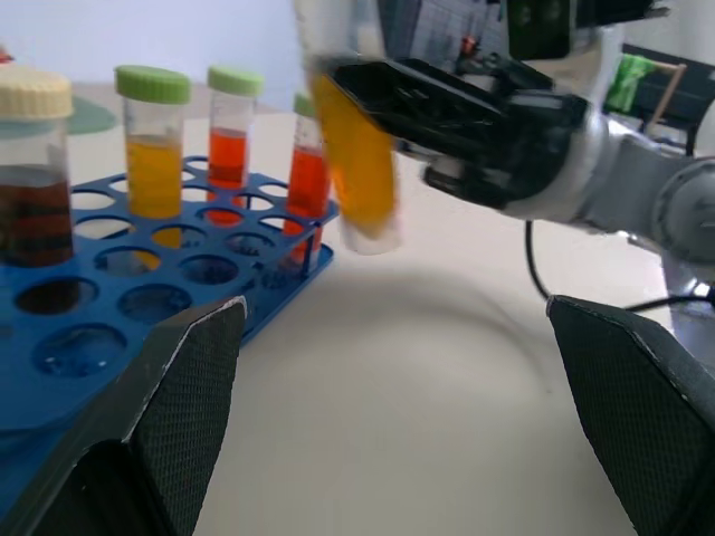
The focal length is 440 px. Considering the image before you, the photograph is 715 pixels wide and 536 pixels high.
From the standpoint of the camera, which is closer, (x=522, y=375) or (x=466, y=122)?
(x=466, y=122)

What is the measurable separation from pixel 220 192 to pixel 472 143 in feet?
0.596

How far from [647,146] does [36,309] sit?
11.56 inches

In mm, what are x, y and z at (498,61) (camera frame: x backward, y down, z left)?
(-206, -98, -65)

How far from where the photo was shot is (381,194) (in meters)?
0.187

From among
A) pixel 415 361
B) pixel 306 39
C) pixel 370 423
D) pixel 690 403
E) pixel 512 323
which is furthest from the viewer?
pixel 512 323

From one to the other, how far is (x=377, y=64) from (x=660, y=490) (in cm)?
14.8

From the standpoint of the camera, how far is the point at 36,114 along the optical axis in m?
0.161

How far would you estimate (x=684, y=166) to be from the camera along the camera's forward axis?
227 millimetres

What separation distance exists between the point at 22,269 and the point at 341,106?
0.149m

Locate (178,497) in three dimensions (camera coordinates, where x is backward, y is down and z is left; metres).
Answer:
(-0.066, 0.034, 0.027)

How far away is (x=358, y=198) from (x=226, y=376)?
113mm

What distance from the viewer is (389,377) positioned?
24.1 centimetres

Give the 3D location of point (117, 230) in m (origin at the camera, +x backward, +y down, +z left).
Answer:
(-0.243, -0.022, 0.134)

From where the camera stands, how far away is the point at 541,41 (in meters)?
0.201

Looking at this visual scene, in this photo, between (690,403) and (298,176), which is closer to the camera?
(690,403)

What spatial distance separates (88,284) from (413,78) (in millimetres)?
159

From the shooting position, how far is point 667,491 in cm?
6.3

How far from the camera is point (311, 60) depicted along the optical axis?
0.533 ft

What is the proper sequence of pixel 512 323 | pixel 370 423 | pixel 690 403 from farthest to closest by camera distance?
pixel 512 323, pixel 370 423, pixel 690 403

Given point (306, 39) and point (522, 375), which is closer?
point (306, 39)

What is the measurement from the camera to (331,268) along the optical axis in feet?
1.091

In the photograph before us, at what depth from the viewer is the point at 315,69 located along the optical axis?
0.164m
